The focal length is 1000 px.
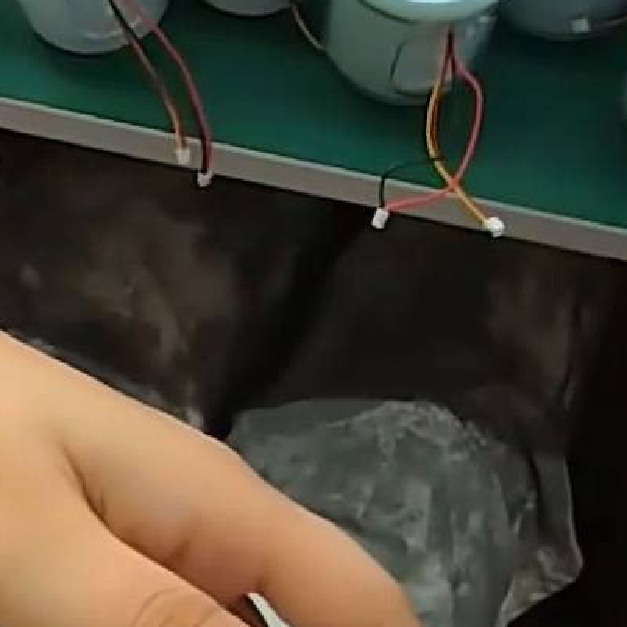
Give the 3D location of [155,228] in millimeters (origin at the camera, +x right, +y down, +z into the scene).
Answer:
(-84, -45, 532)

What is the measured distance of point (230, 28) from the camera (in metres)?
0.344

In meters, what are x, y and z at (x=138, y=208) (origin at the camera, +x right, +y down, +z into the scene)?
(-0.092, -0.055, 0.524)

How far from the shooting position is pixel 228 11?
348mm

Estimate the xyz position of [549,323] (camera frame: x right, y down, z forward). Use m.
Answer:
(0.122, 0.005, 0.514)

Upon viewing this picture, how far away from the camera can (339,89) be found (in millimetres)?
334

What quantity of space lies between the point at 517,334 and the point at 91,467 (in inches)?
14.01

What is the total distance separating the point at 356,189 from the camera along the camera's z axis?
0.338m

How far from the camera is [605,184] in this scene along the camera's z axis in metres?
0.327

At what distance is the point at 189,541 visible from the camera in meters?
0.175

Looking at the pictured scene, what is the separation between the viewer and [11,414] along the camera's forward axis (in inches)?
6.78

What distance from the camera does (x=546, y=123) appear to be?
0.333m

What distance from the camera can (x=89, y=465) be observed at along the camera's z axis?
0.555 feet

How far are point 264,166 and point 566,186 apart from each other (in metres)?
0.100

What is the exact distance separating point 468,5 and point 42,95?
0.144 meters
